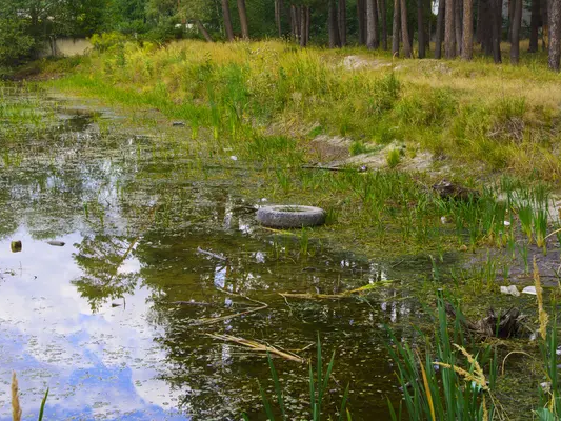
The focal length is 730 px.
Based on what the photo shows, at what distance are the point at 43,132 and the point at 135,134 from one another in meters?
2.11

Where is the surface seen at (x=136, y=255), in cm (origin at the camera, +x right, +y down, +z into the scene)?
(-133, 41, 675)

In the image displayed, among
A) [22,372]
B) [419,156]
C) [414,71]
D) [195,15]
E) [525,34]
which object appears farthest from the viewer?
[525,34]

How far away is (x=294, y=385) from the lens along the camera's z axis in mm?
4015

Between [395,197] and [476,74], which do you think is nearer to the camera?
[395,197]

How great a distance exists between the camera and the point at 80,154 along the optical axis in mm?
12775

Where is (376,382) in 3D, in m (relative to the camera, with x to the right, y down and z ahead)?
(0.53, 0.96, 4.06)

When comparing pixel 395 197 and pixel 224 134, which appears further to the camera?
pixel 224 134

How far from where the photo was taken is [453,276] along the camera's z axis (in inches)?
211

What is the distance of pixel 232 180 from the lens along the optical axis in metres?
10.4

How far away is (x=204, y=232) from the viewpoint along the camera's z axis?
24.9 ft

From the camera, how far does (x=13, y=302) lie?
18.0 feet

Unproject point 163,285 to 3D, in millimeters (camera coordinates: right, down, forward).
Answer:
(-936, 603, 5864)

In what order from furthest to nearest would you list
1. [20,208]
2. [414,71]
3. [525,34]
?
1. [525,34]
2. [414,71]
3. [20,208]

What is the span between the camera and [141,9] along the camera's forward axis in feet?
215

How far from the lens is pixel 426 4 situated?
122 feet

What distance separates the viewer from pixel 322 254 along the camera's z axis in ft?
22.1

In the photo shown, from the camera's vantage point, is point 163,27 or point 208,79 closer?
point 208,79

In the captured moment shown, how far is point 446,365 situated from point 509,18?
1554 inches

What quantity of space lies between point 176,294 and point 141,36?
137ft

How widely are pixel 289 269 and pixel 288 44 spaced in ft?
73.1

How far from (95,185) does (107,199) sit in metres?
1.02

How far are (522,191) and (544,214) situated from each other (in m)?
0.35
